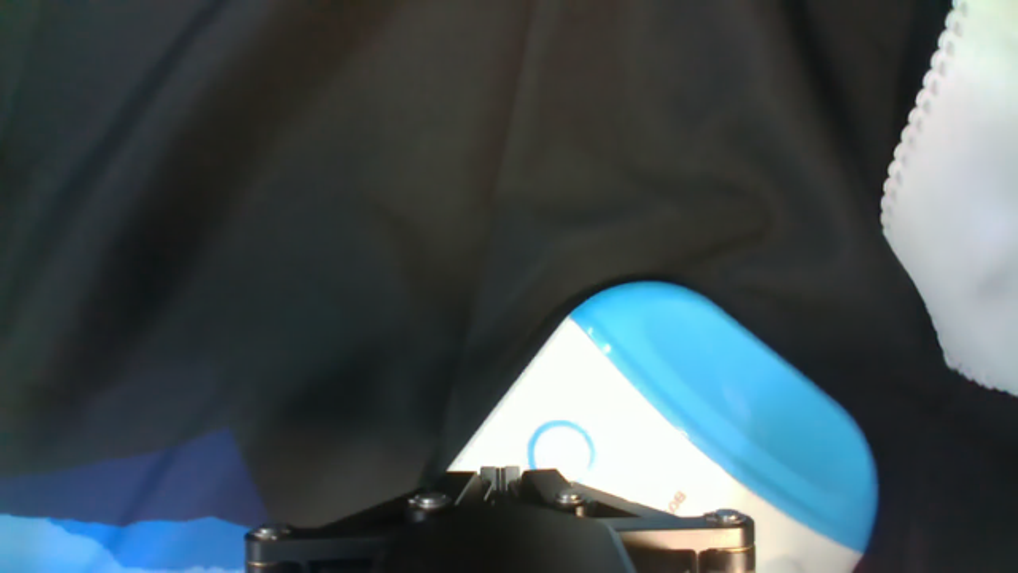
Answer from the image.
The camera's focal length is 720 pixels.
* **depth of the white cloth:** 31.0 cm
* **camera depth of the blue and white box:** 28.1 cm
